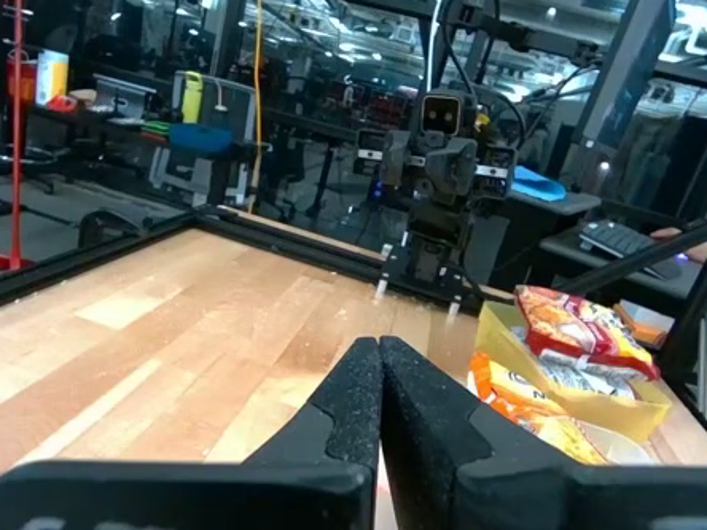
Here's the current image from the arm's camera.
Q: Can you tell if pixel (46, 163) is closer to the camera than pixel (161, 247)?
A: no
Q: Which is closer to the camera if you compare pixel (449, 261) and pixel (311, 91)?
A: pixel (449, 261)
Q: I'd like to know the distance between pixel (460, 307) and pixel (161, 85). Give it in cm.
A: 228.1
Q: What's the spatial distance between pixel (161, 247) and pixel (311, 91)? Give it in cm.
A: 304.7
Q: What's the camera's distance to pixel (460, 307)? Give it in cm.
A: 75.0
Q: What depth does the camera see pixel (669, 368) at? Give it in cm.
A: 75.6
